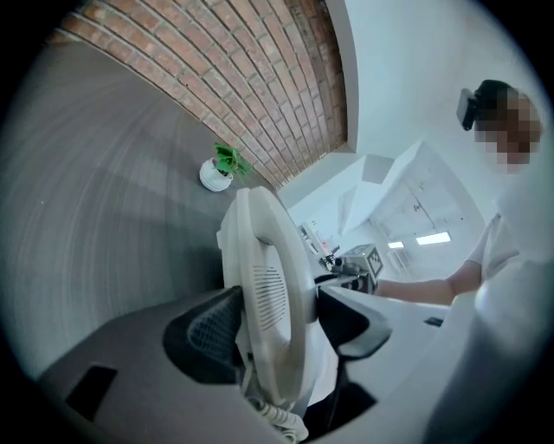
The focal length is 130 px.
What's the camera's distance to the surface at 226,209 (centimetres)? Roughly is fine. Roughly 25 centimetres.
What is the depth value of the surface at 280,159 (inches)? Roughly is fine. Roughly 30 inches.
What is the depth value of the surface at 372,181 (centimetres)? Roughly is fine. It's 106 centimetres away.
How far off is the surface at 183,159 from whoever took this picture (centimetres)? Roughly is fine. Its depth is about 20 centimetres.
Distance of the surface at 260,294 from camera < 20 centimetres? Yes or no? Yes.
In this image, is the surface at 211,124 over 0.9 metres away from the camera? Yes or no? No.
